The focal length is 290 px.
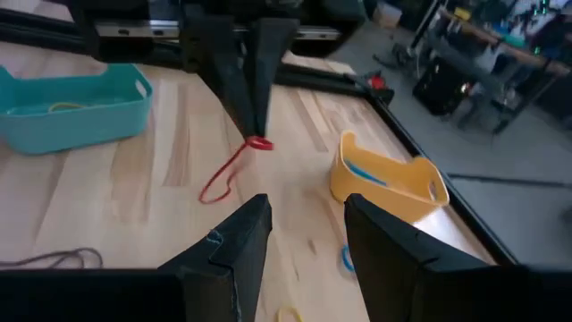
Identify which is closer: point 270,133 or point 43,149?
point 43,149

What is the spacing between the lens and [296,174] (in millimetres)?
412

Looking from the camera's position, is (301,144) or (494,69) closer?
(301,144)

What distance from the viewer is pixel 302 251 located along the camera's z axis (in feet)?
1.05

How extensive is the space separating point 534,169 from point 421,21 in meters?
2.70

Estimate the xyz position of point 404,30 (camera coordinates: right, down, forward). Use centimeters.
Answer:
(203.8, -218.3, 492.6)

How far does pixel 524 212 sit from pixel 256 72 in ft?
9.39

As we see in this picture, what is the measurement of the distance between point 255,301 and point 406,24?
5694 millimetres

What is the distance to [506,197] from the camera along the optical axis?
2360 millimetres

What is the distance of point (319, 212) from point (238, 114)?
0.738ft

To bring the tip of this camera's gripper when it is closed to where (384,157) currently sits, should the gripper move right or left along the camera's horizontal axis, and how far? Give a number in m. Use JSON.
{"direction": "right", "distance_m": 0.144}

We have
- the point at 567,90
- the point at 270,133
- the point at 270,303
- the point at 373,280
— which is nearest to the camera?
the point at 373,280

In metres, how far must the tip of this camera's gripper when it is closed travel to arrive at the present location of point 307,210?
0.27

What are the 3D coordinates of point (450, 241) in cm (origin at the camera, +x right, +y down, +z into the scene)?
(23.4, 11.7, 40.9)

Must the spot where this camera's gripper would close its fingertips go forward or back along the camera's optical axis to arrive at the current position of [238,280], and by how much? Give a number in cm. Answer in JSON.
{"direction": "back", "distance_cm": 4.9}

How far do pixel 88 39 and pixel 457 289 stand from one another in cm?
21.2

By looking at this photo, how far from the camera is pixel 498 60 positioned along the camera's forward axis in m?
2.86

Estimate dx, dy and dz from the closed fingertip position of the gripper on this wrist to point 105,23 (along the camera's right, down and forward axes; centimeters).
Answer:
(-11.7, -9.8, 6.0)

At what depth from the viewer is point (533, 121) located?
4.10m

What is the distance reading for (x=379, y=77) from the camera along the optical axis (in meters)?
2.16

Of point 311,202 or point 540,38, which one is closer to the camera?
point 311,202

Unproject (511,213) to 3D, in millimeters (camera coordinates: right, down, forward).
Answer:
(1733, 416, 2197)

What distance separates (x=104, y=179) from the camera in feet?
1.02

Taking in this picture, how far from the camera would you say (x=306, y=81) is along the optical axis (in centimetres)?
62.0

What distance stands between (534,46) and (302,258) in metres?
3.78

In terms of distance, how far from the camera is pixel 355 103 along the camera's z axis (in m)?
0.65

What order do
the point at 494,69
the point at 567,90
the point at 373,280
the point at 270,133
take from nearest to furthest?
the point at 373,280, the point at 270,133, the point at 494,69, the point at 567,90
